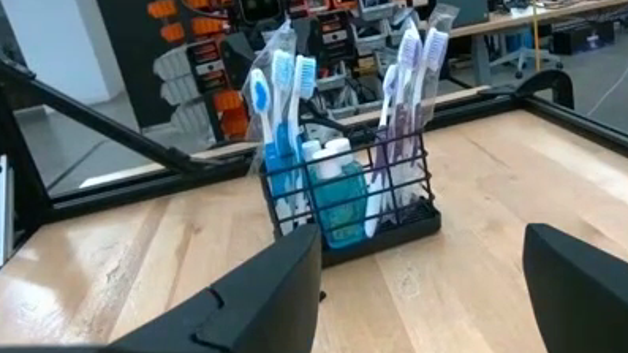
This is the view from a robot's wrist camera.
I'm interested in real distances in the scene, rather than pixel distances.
(1) I'm wondering how far pixel [383, 34] is from pixel [184, 284].
Solution: ~199 centimetres
(2) Determine the distance from pixel [195, 95] to pixel [546, 18].
Solution: ~183 centimetres
(3) Which is closer to the camera if you compare pixel [546, 18] and pixel [184, 284]?
Solution: pixel [184, 284]
(4) Pixel [245, 10] and pixel [195, 95]: which is further from the camera?
Solution: pixel [195, 95]
(5) Can you tell if pixel [560, 54] is closer to the camera than pixel [383, 34]?
Solution: no
(6) Give me the depth of pixel [203, 236].
Solution: ~60 centimetres
